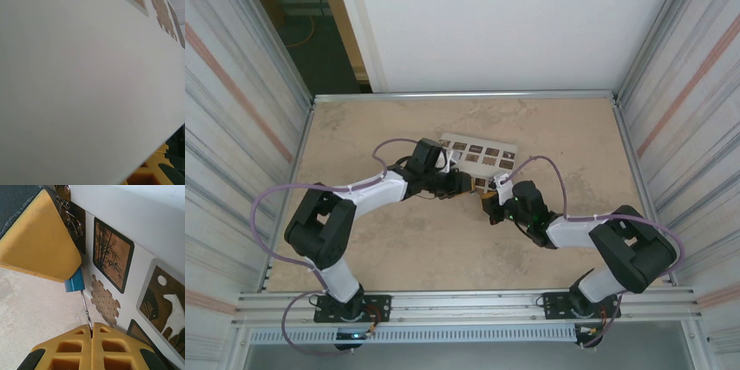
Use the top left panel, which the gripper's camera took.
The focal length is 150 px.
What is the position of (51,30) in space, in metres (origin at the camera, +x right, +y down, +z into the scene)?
(-0.010, -0.015, 0.035)

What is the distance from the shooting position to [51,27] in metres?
0.04

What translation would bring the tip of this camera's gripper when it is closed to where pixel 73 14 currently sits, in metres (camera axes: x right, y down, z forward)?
(-0.002, -0.055, -0.053)

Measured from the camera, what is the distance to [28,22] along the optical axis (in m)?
0.03

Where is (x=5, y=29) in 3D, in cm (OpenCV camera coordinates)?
(-1.7, -1.2, 2.8)

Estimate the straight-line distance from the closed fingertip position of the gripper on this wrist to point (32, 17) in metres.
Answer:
0.08

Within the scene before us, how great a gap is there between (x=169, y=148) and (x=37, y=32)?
0.15 meters

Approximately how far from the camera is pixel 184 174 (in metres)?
0.13

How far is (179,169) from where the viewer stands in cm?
12.4

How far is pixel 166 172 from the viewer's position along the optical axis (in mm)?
58

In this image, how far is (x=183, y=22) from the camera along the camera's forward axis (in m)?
0.53

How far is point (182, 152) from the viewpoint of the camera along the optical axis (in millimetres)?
136

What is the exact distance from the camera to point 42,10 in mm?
34

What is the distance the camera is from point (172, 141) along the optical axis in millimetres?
140

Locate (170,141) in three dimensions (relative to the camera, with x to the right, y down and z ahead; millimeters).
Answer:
(71, 44, 140)

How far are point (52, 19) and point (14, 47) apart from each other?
0.01 m

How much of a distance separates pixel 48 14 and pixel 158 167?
6.6 cm
